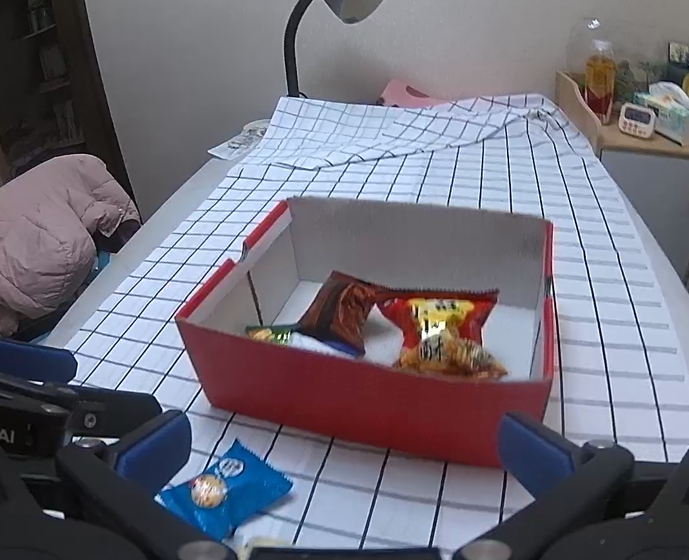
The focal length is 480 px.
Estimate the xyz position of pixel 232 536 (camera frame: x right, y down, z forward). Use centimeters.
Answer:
(-8.4, 18.9, 31.3)

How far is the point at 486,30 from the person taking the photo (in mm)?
1022

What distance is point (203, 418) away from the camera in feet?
1.355

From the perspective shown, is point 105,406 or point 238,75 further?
point 238,75

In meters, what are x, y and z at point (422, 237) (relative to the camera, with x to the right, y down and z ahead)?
(0.079, -0.044, 0.486)

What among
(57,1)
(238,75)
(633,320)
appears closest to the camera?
(633,320)

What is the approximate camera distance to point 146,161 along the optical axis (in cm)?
137.8

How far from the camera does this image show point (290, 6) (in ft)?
3.490

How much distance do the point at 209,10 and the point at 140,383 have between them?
1041 millimetres

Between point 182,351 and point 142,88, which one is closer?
point 182,351

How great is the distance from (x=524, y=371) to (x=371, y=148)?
0.590 metres

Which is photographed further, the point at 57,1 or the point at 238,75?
the point at 57,1

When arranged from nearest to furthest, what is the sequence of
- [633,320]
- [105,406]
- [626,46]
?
[105,406] < [633,320] < [626,46]

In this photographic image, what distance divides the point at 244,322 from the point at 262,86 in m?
0.935

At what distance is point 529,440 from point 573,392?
33.4cm

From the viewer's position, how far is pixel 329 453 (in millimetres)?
371

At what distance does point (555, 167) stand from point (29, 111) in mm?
3681

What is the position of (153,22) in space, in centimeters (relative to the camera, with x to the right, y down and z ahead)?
(-52.6, -71.8, 112.1)

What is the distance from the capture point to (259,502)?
32.4 centimetres

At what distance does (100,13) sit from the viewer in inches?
43.73

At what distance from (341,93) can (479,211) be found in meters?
0.858

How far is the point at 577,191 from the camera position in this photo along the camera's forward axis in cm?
70.8

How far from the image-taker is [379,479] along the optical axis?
346 mm
